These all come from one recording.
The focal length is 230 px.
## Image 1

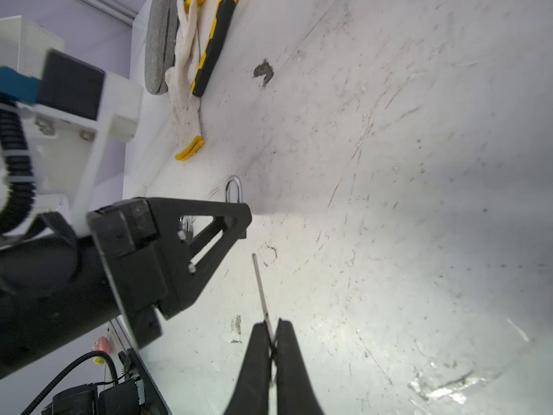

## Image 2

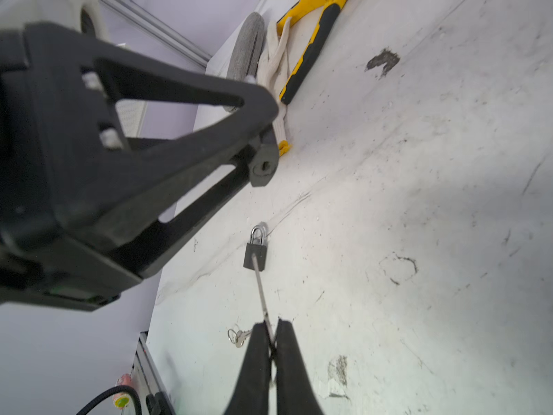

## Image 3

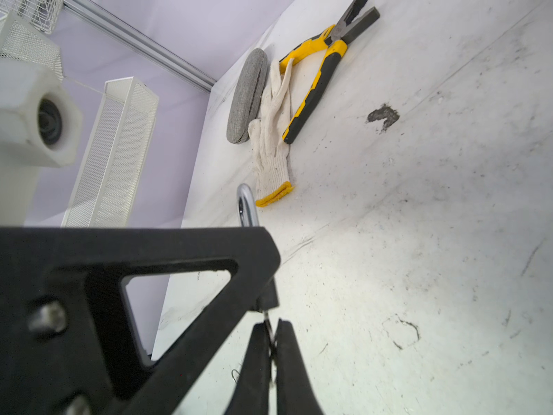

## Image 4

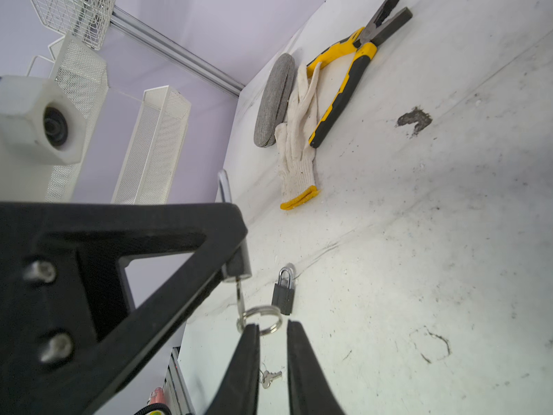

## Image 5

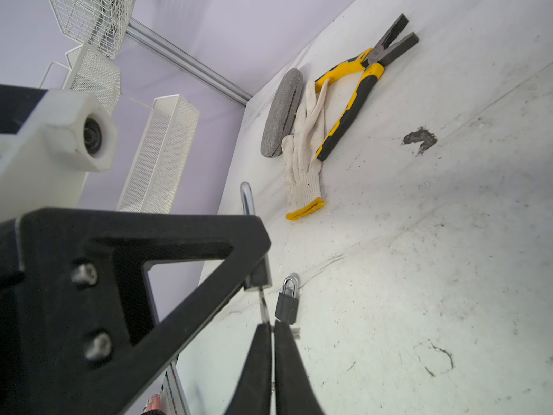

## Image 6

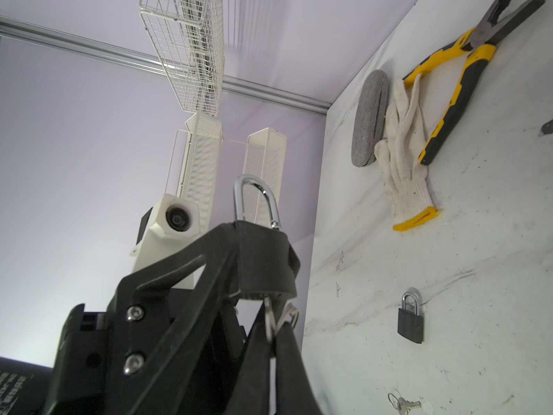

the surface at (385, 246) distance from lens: 36.9 centimetres
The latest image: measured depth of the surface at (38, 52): 60.8 centimetres
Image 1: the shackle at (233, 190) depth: 26.1 centimetres
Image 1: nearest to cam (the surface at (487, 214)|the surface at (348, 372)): the surface at (487, 214)
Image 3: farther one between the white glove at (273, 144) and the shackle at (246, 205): the white glove
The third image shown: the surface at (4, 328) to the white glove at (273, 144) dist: 30.3 centimetres
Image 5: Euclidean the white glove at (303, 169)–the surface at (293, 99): 15.4 centimetres
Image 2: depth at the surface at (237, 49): 39.4 centimetres
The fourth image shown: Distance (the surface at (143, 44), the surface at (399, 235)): 73.1 centimetres
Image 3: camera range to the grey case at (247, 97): 38.9 centimetres
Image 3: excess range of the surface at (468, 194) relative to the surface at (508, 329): 2.6 centimetres
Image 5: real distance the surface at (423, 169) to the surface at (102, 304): 24.0 centimetres
